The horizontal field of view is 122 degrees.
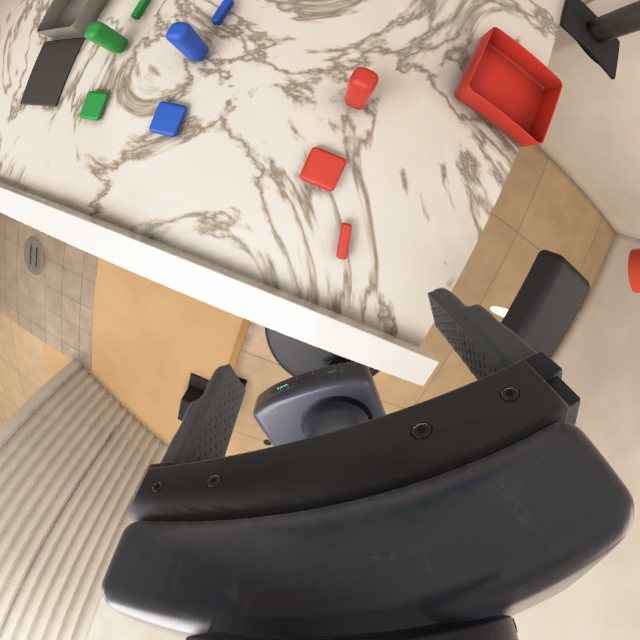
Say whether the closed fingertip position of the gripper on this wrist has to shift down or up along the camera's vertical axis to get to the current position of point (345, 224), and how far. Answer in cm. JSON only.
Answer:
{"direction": "up", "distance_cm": 13.8}

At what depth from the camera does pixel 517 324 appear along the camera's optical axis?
31.4cm

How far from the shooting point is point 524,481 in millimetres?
35

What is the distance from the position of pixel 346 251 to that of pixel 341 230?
0.095 feet

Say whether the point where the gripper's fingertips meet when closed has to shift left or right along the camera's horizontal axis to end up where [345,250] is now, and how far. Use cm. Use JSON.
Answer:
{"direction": "right", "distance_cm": 2.8}

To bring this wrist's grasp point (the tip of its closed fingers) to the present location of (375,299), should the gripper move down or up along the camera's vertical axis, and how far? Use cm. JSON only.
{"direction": "up", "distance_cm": 4.4}

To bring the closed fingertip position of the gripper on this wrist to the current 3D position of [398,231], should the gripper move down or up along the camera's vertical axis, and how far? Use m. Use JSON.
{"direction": "up", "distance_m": 0.137}

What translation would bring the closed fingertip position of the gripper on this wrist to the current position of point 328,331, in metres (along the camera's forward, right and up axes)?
(0.269, 0.006, -0.003)

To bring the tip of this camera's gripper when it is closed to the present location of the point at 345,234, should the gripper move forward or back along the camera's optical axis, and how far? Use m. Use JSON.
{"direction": "forward", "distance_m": 0.228}

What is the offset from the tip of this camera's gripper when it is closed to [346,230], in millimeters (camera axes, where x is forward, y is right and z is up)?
(226, 29, 131)

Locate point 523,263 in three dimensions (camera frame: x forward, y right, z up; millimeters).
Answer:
(1363, 1109, 308)

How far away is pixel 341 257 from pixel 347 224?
0.045 meters

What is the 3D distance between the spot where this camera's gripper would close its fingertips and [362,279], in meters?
0.285

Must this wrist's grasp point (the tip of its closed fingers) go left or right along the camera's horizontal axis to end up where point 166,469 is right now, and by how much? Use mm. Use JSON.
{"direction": "left", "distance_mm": 51}

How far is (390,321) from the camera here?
45.2cm

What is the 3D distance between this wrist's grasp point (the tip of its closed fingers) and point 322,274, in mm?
279

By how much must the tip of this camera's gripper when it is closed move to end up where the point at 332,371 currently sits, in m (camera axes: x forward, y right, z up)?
(0.489, 0.022, -0.098)

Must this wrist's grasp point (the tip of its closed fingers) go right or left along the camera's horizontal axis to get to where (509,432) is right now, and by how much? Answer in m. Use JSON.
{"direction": "right", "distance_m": 0.030}

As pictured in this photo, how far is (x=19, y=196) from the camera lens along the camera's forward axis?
1.054 feet
